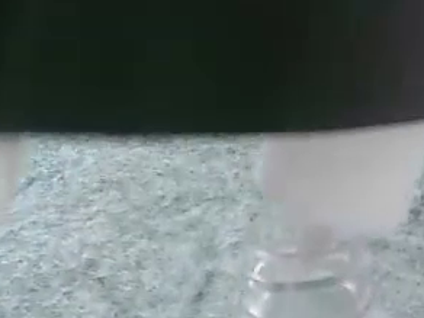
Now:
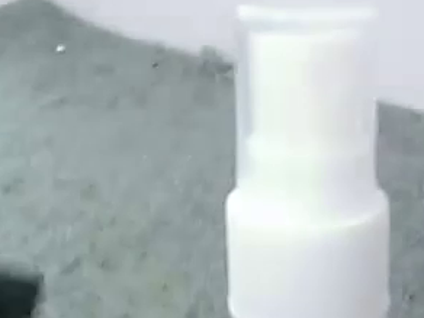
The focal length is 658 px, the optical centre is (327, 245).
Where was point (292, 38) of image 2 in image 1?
moved
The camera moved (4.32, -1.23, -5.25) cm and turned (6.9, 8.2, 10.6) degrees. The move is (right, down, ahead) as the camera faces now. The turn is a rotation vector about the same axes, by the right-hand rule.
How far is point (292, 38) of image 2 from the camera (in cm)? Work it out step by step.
Same point in image 1: it moved, so can't triangulate
Depth by eye: about 8.7 cm
